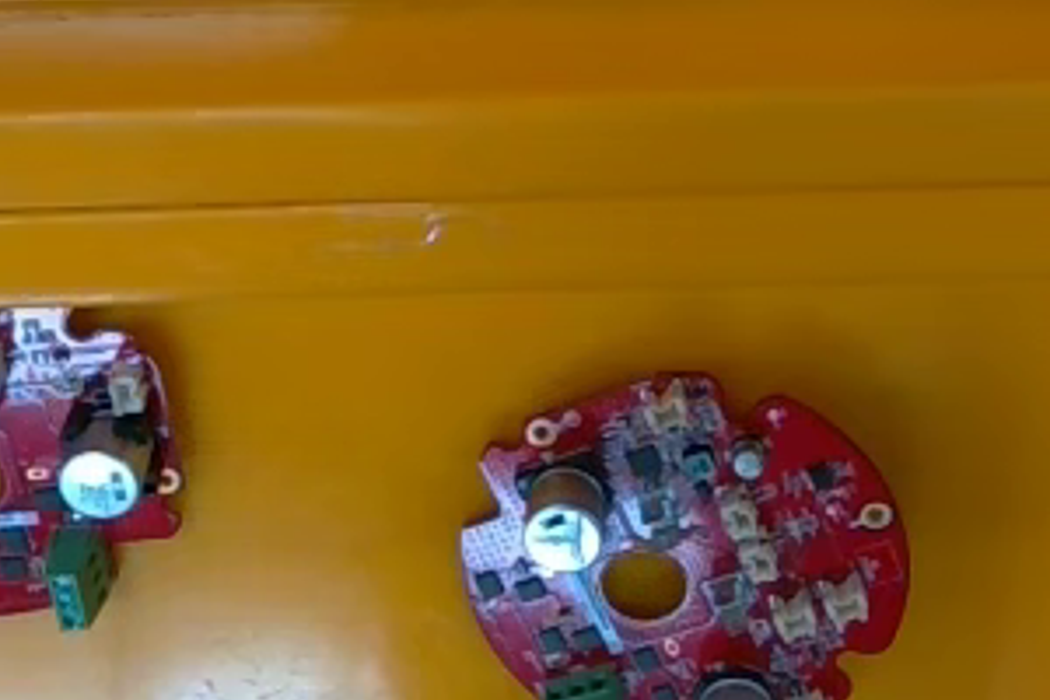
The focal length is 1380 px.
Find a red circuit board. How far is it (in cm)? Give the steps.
Position in the image: (792, 561)
Opposite edges: (468, 581), (904, 540)
Span in pixels = sqrt((904 - 468)^2 + (581 - 540)^2) = 438 px
Physical span ≈ 9.0 cm
Depth = focal length * physical span / span in pixels = 1380 * 9.0 / 438 = 28.4 cm
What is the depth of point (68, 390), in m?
0.268
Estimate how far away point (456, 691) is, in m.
0.307
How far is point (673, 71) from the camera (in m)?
0.208
